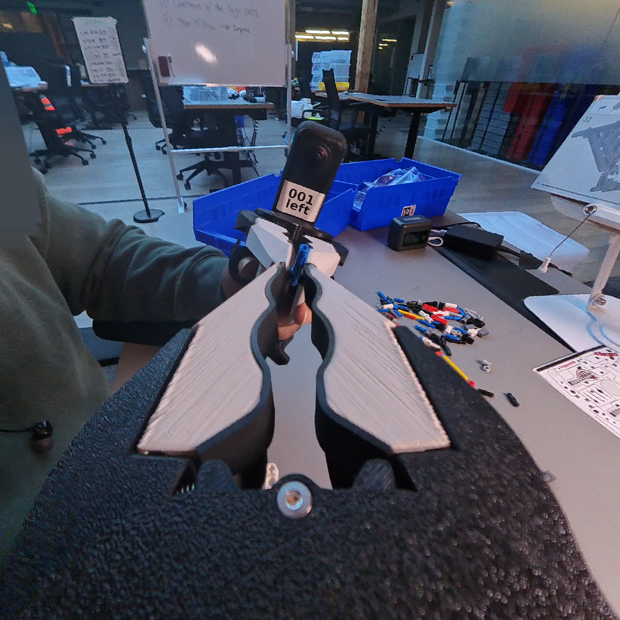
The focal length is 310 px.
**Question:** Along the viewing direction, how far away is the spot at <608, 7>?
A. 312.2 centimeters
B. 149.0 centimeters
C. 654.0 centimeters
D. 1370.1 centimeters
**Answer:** A

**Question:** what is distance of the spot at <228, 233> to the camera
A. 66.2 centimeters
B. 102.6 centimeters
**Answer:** A

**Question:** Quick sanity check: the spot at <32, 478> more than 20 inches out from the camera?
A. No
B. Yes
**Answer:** A

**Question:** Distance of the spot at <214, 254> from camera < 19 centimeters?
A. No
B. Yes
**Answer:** A

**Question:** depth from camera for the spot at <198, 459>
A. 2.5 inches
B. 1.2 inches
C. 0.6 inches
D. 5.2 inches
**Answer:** A

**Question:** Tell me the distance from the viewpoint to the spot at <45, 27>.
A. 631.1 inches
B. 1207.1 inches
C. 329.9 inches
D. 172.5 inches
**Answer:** D

